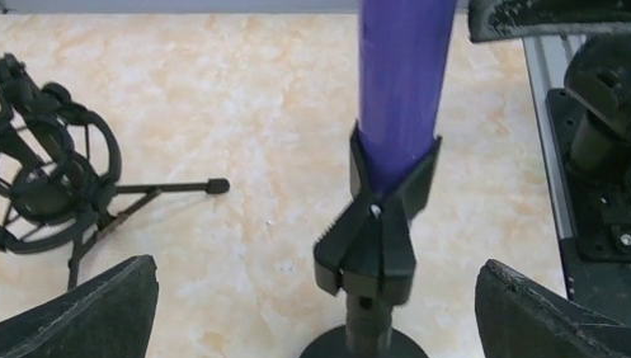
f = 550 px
- Which lies at the greater depth: the point at column 363, row 72 or the point at column 316, row 203?
- the point at column 316, row 203
- Could you tell me how far apart the point at column 540, row 86 and the point at column 363, row 72 really are?
- about 435 millimeters
- Pick the farther one: the point at column 583, row 168 or the point at column 6, row 356.
- the point at column 583, row 168
- In three-dimensional space, how far apart are the point at column 6, row 356 and the point at column 583, row 168?
- about 489 millimeters
- Compute the norm of the vector from the point at column 161, row 203 to the point at column 316, row 203.
- about 147 millimeters
- How far is the point at column 161, row 203 from me, looking through this camera?
- about 516 millimeters
- Find the distance between the point at column 208, row 156 and the camera.
- about 550 millimeters
